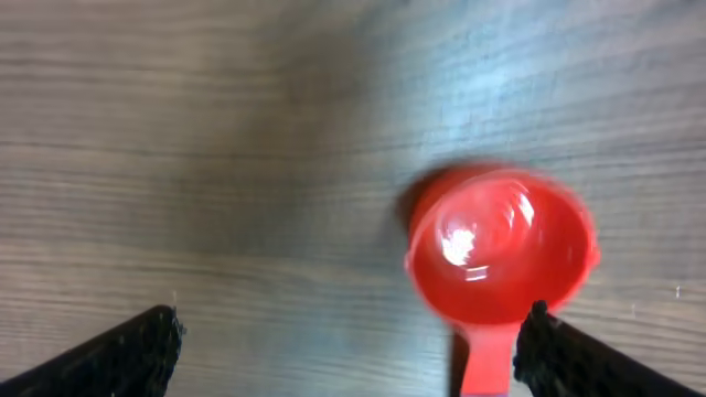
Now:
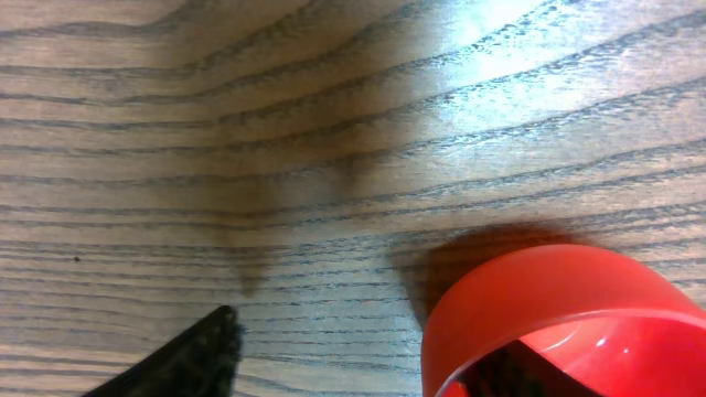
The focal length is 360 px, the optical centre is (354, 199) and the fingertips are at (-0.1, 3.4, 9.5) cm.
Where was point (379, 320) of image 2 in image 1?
[378, 225]
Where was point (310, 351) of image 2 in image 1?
[331, 251]
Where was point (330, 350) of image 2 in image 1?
[345, 250]
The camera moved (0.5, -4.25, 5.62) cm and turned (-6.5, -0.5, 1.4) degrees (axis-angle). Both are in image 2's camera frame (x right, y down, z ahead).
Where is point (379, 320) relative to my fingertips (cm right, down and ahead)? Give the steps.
In image 1: (378, 225)
Lens distortion: small
Corrected for the turn = (378, 225) rotated by (6.5, 0.5, -1.4) degrees = (381, 183)
Disparity in y = 183 - 320 = -137 px
Pixels from centre = 183 - 199 = -16 px
Depth = (focal length × move down - pixels from centre × move ahead) / disparity = (360 × (-4.25) - (-16) × 5.62) / (-137) = (-1530 - (-89.92)) / (-137) = -1440.08 / (-137) = 10.5 cm
Right of the camera = (x - centre x) × depth / focal length = (379 - 354) × 10.5 / 360 = 0.7 cm
Down from the camera = (y - centre y) × depth / focal length = (320 - 199) × 10.5 / 360 = 3.5 cm
From the fingertips = (right, down, depth) - fingertips = (0.7, 3.5, 10.5) - (-0.1, 3.4, 9.5) = (0.8, 0.1, 1.0) cm
Would the fingertips close on that exact spot? maybe
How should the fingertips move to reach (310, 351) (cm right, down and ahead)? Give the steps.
In image 1: (331, 251)
Lens distortion: small
Corrected for the turn = (331, 251) rotated by (6.5, 0.5, -1.4) degrees = (335, 210)
Disparity in y = 210 - 351 = -141 px
Pixels from centre = 210 - 199 = 11 px
Depth = (focal length × move down - pixels from centre × move ahead) / disparity = (360 × (-4.25) - 11 × 5.62) / (-141) = (-1530 - 61.82) / (-141) = -1591.82 / (-141) = 11.3 cm
Right of the camera = (x - centre x) × depth / focal length = (310 - 354) × 11.3 / 360 = -1.4 cm
Down from the camera = (y - centre y) × depth / focal length = (351 - 199) × 11.3 / 360 = 4.8 cm
From the fingertips = (right, down, depth) - fingertips = (-1.4, 4.8, 11.3) - (-0.1, 3.4, 9.5) = (-1.3, 1.4, 1.8) cm
Would the fingertips close on that exact spot? no
